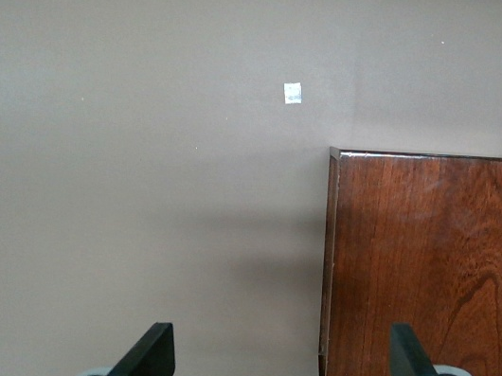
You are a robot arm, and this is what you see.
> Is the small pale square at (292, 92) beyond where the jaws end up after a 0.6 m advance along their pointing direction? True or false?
false
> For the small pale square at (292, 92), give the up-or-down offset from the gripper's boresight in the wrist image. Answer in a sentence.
Looking through the wrist camera, the vertical separation between the gripper's forward line and the small pale square at (292, 92) is 0.183 m up.
